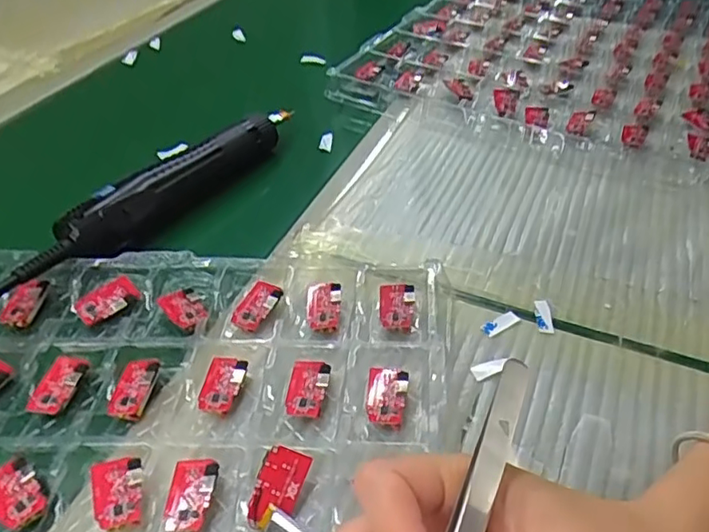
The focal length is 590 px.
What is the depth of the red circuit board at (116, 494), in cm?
27.9
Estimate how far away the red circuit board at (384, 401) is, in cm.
32.4
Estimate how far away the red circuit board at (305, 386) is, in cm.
32.7
